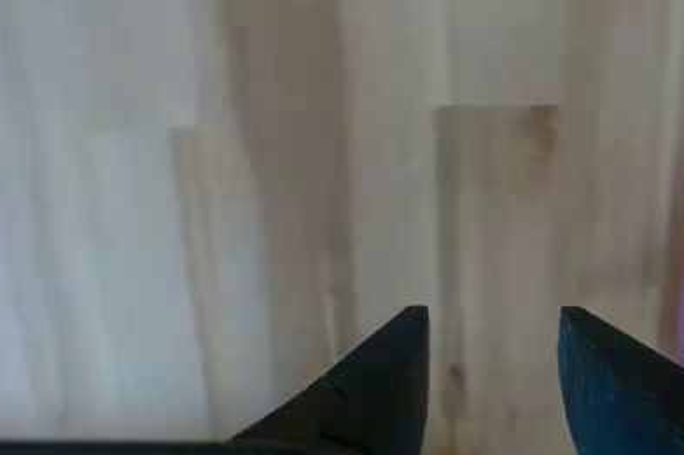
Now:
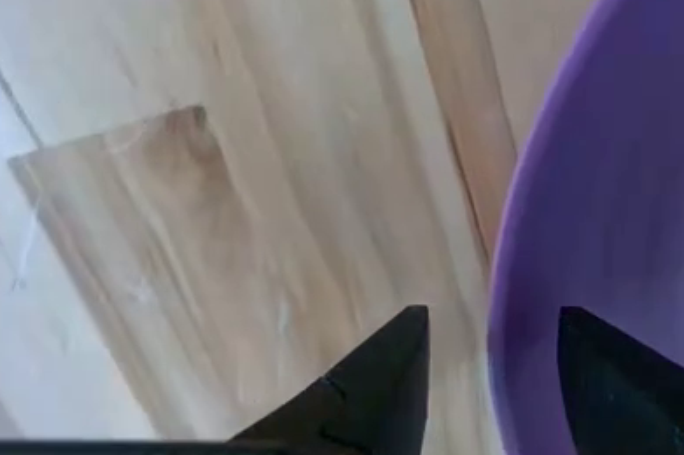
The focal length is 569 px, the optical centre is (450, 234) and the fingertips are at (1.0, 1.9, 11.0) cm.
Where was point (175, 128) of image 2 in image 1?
[536, 114]
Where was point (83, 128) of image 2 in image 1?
[485, 100]
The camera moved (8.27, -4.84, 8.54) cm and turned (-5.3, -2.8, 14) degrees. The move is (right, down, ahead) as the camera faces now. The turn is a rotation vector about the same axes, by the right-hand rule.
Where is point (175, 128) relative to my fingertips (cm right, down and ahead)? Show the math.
In image 1: (536, 114)
Lens distortion: small
Without the rotation = (536, 114) rotated by (5.3, 2.8, -14) degrees = (528, 36)
Shift in x = 528 - 175 = 353 px
Pixels from centre = 528 - 450 = 78 px
Depth = (focal length * move right - pixels from centre * move ahead) / shift = (569 * 8.27 - 78 * 8.54) / 353 = (4705.63 - 666.12) / 353 = 4039.51 / 353 = 11.4 cm
Right of the camera = (x - centre x) * depth / focal length = (175 - 450) * 11.4 / 569 = -5.5 cm
Down from the camera = (y - centre y) * depth / focal length = (128 - 234) * 11.4 / 569 = -2.1 cm
Offset = (right, down, depth) - fingertips = (-5.5, -2.1, 11.4) - (1.0, 1.9, 11.0) = (-6.5, -4.0, 0.4) cm
Between the fingers? no
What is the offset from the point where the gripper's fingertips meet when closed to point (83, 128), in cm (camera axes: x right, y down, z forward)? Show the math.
In image 1: (485, 100)
Lens distortion: small
Without the rotation = (485, 100) rotated by (5.3, 2.8, -14) degrees = (473, 35)
Shift in x = 473 - 83 = 390 px
Pixels from centre = 473 - 450 = 23 px
Depth = (focal length * move right - pixels from centre * move ahead) / shift = (569 * 8.27 - 23 * 8.54) / 390 = (4705.63 - 196.42) / 390 = 4509.21 / 390 = 11.6 cm
Right of the camera = (x - centre x) * depth / focal length = (83 - 450) * 11.6 / 569 = -7.5 cm
Down from the camera = (y - centre y) * depth / focal length = (128 - 234) * 11.6 / 569 = -2.2 cm
Offset = (right, down, depth) - fingertips = (-7.5, -2.2, 11.6) - (1.0, 1.9, 11.0) = (-8.5, -4.1, 0.6) cm
Between the fingers? no
